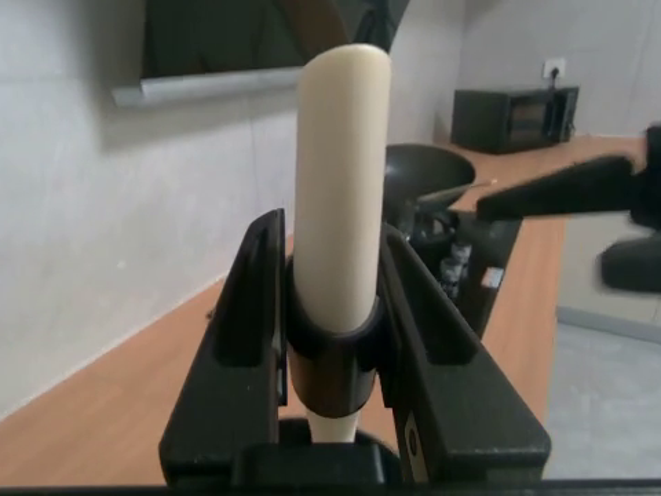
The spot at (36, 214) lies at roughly 549 mm from the camera.
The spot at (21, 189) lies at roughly 524 mm from the camera.
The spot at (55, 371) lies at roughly 613 mm from the camera.
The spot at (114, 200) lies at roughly 660 mm from the camera.
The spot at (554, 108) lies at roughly 1868 mm from the camera.
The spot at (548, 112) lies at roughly 1866 mm from the camera.
